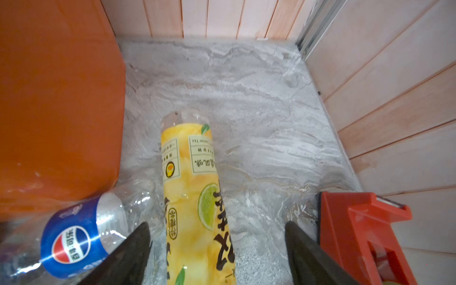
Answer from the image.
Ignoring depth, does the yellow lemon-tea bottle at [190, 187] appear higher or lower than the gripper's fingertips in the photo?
higher

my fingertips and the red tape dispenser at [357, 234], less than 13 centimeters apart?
no

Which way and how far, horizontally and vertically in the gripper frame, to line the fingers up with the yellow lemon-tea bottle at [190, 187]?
left by 2.4 centimeters / down by 2.1 centimeters

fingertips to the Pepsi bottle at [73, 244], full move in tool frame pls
left by 11.2 centimeters / down by 3.9 centimeters / forward by 1.7 centimeters

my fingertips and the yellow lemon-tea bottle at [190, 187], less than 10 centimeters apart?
yes

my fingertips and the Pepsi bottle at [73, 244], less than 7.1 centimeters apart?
no

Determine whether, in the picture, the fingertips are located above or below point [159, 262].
above

